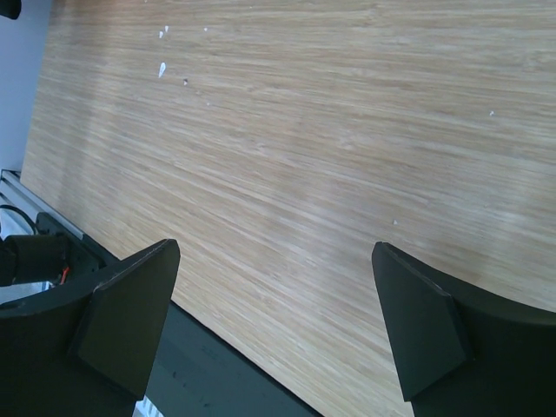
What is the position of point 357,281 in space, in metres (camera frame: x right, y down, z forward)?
(0.053, 0.050, 0.230)

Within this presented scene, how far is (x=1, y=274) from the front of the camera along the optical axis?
0.376 m

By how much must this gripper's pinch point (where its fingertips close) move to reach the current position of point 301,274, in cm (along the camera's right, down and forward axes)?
(1.9, 3.1, 10.6)

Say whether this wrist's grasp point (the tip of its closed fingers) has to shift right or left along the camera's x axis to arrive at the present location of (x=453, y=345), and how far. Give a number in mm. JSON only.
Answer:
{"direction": "right", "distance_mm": 44}

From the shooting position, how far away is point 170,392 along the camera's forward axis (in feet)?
1.073

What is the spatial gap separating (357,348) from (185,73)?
0.299 metres

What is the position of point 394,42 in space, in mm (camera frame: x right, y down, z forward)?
(76, -109, 223)

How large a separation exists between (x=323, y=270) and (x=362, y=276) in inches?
1.16

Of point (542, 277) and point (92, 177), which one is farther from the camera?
point (92, 177)

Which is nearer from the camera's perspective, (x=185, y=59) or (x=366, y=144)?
(x=366, y=144)

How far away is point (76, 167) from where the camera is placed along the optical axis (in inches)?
18.50

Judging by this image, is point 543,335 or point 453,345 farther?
point 453,345

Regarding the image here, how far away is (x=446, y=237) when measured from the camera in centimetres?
19.9

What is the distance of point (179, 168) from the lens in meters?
0.343

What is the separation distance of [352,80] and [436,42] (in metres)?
0.057

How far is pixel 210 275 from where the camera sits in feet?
1.018

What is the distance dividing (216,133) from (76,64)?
32.3 cm

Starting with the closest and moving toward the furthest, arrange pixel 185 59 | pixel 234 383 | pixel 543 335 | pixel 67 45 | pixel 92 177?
pixel 543 335
pixel 234 383
pixel 185 59
pixel 92 177
pixel 67 45

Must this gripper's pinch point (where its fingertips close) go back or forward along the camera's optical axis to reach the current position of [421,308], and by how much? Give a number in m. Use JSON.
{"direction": "back", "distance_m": 0.051}

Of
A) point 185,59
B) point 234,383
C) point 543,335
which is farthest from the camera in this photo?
point 185,59

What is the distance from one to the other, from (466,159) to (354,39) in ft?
0.380

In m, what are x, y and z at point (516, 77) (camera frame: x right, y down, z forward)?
(0.129, -0.071, 0.183)

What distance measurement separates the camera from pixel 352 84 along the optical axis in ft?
0.784

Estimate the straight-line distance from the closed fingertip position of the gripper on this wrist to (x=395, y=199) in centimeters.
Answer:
10.6

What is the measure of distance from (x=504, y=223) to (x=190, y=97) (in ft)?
0.943

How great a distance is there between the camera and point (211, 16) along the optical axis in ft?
1.071

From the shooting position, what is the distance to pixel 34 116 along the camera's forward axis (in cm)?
57.0
